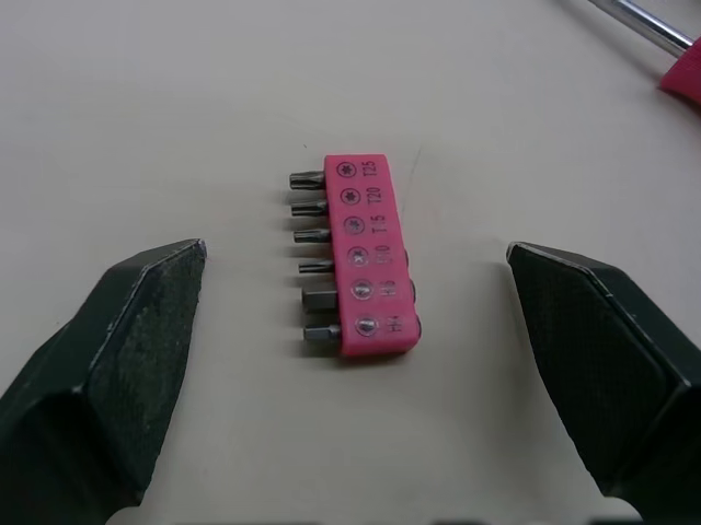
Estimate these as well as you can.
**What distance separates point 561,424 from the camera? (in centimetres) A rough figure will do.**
8 centimetres from the camera.

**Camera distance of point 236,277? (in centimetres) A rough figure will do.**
Somewhere near 10 centimetres.

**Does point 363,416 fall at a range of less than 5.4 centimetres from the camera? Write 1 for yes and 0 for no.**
0

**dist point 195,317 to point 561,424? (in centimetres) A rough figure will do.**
That's roughly 8 centimetres.

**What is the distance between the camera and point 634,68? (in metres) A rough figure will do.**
Somewhere near 0.14 metres.

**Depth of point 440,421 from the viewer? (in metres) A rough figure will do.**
Somewhere near 0.09 metres.

